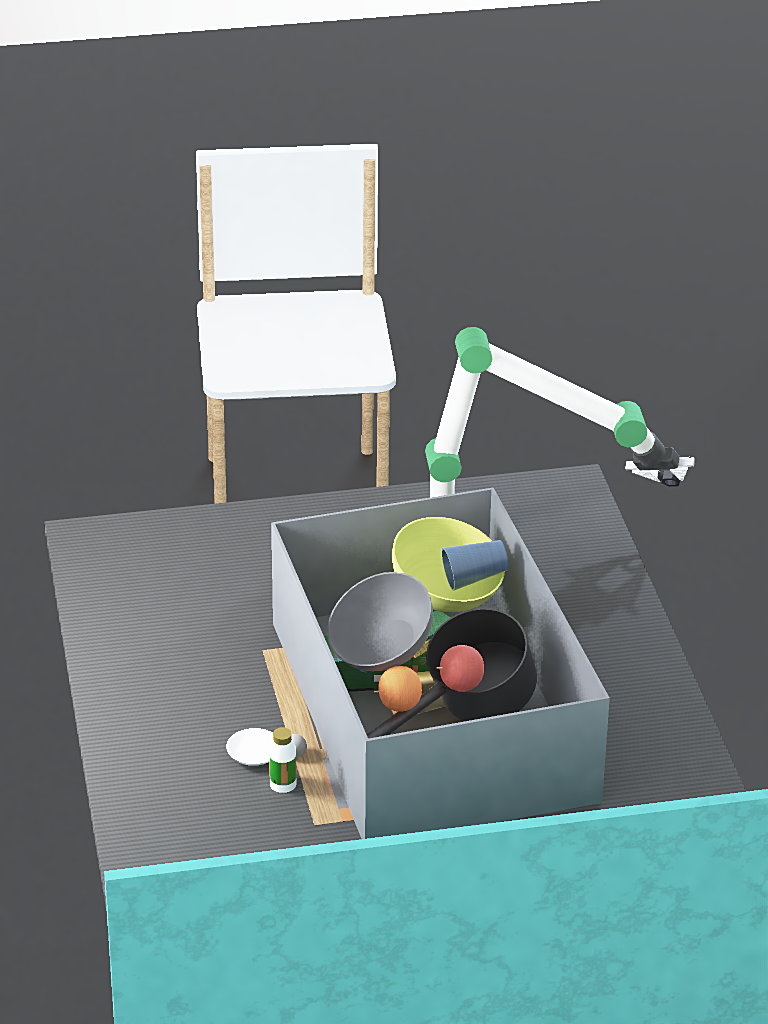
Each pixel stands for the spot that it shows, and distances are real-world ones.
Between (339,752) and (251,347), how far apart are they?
2096mm

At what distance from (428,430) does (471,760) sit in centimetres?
267.7

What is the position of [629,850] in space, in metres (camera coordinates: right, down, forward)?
(0.373, 0.515, 4.231)

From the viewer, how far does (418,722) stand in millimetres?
4681

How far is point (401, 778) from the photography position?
437.1cm

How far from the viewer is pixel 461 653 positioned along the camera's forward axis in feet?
14.771

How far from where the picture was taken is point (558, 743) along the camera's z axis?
4.422m

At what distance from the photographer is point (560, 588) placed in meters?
4.994

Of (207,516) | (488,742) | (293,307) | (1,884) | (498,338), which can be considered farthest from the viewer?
(498,338)

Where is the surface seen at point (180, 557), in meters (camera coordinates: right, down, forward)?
(-0.370, 0.083, 5.059)

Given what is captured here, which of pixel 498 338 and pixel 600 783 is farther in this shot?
pixel 498 338

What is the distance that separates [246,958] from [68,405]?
3.079 metres

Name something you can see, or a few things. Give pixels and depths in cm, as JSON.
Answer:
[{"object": "bowl", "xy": [428, 566], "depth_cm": 482.0}]

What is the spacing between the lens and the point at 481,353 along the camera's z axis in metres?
4.831

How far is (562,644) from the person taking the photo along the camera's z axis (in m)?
4.586

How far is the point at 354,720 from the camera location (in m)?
4.363

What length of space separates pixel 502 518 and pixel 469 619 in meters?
0.257

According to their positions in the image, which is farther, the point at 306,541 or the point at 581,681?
the point at 306,541
